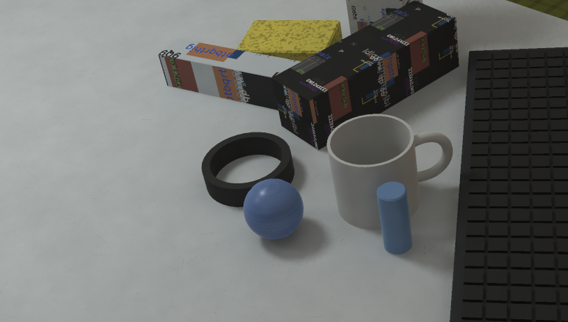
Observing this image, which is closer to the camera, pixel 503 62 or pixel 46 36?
pixel 503 62

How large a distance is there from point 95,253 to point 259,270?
17.2cm

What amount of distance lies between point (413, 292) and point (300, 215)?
12.9 centimetres

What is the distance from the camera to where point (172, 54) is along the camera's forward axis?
105.8 cm

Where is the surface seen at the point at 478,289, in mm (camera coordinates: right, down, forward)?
(159, 105, 726)

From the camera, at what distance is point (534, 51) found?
38.84 inches

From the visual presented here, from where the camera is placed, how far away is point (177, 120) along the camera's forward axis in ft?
3.378

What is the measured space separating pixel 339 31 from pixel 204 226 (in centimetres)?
34.1

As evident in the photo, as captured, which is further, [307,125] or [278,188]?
[307,125]

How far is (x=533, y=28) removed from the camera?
1056 millimetres

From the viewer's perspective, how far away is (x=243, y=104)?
1.032m

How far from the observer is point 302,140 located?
3.141ft

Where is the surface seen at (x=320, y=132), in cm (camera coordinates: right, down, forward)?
(3.8, -3.0, 92.8)

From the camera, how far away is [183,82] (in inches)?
42.20

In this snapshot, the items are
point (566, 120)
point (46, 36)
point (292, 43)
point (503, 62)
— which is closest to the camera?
point (566, 120)

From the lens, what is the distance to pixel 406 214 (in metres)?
0.772

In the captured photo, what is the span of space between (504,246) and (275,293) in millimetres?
203
